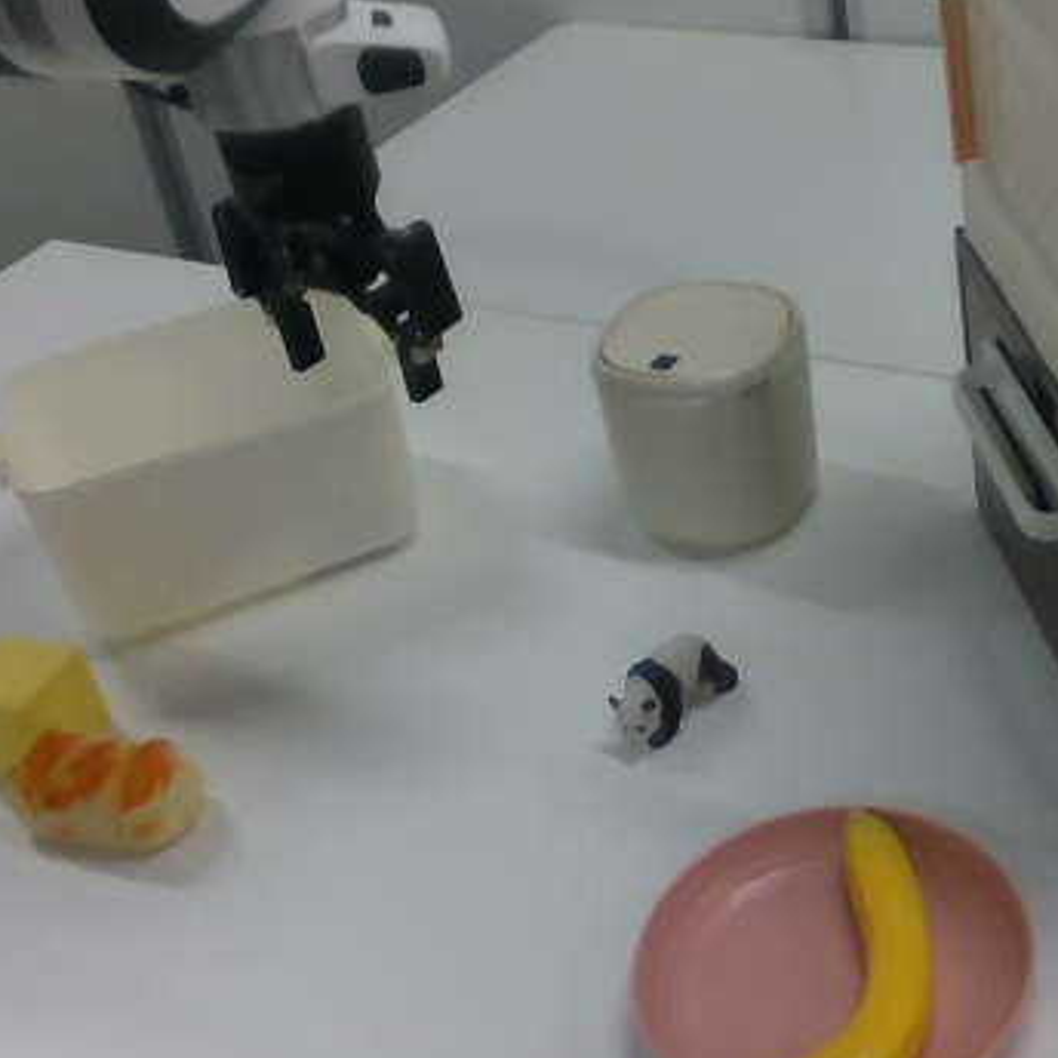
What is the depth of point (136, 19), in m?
0.80
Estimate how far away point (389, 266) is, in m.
0.96
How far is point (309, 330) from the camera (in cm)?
106.2
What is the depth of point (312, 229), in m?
0.98
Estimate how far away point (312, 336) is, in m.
1.06
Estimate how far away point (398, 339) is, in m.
0.99
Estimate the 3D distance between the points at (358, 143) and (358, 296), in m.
0.08
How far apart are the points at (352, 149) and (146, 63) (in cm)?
14.9
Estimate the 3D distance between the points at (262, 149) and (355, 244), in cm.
6.9
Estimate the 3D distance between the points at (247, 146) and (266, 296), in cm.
12.3
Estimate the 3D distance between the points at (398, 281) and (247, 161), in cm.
9.5
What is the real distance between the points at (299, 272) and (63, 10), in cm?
23.7
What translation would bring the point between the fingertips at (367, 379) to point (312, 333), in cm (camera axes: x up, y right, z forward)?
2.7, -3.5, 1.7
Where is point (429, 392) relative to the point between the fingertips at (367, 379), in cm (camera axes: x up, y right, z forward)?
-0.8, 4.1, -3.7
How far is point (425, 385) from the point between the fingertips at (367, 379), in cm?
5.7
